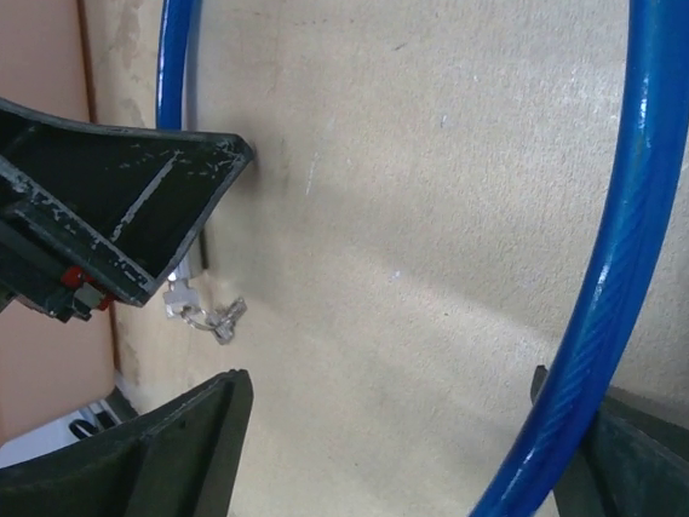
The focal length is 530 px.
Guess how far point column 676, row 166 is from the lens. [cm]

Point column 676, row 166 sits about 9cm away.

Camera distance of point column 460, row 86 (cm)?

Its depth is about 15cm.

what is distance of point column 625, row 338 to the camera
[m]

0.09m from the camera.

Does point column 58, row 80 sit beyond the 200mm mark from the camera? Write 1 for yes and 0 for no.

1

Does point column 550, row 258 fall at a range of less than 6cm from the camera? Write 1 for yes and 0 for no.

0

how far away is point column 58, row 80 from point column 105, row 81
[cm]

Roughly 3cm.

